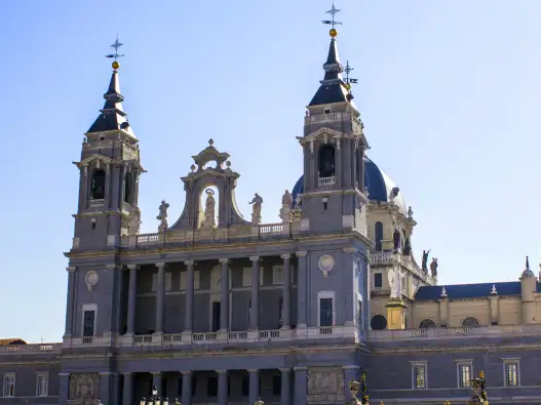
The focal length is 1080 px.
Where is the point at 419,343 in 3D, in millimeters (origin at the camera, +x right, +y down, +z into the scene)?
(9809, 9338, 71086)

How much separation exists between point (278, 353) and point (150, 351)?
31.7 ft

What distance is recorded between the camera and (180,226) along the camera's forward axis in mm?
78071

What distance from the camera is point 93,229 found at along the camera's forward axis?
3130 inches

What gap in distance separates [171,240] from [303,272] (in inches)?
425

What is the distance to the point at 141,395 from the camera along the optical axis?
254 ft

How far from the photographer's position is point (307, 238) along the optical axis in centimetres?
7250

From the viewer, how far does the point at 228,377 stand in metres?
75.6

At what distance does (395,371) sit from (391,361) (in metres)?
0.76

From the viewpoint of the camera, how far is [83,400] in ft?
248

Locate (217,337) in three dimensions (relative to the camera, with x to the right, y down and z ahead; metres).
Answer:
(-3.70, 9.38, 74.38)

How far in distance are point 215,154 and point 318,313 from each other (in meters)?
14.6

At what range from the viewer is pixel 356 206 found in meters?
73.3

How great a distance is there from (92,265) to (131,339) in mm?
6469

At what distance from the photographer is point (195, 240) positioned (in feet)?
252

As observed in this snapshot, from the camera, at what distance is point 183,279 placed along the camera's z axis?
79324 mm

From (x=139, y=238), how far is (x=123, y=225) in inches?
71.9

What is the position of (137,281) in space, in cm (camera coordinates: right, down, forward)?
(-990, 586, 7957)
